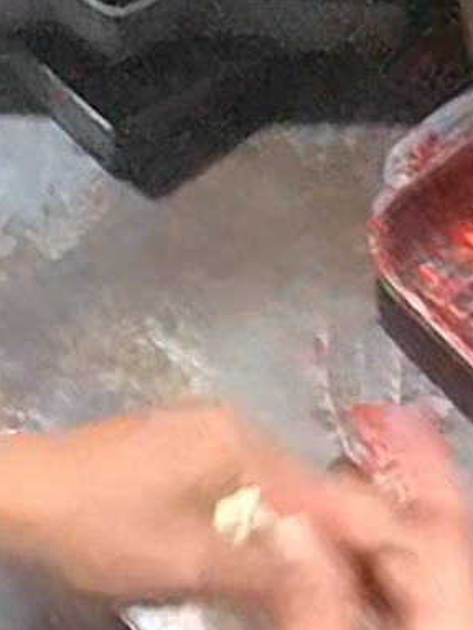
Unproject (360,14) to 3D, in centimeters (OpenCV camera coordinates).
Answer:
(9.3, -22.4, 78.1)

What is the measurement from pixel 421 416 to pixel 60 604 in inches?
27.97

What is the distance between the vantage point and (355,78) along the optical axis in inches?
32.74

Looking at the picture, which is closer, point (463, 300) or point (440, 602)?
point (440, 602)

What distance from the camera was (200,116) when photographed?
81.6 cm

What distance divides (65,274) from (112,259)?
0.037 meters

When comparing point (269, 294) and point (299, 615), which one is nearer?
point (299, 615)

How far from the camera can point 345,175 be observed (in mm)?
798

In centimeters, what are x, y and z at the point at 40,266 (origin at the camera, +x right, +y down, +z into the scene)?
(-14.3, -3.5, 76.9)

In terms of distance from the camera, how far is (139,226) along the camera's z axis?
790mm

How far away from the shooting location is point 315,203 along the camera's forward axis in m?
0.789

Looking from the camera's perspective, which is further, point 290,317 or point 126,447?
point 290,317

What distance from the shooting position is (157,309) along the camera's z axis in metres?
0.768

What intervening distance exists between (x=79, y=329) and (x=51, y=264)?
53 mm

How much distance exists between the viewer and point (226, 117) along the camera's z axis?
2.706 feet

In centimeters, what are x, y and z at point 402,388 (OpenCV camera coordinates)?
(11.5, 5.0, 77.2)

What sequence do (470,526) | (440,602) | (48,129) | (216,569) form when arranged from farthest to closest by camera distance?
1. (48,129)
2. (470,526)
3. (216,569)
4. (440,602)

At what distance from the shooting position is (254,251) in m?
0.782

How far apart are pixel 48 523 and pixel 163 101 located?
19.73 inches

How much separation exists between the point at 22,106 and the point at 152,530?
547mm

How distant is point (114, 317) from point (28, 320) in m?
0.062

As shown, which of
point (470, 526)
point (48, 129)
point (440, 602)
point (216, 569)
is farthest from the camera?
point (48, 129)

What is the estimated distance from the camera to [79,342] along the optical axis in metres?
0.757
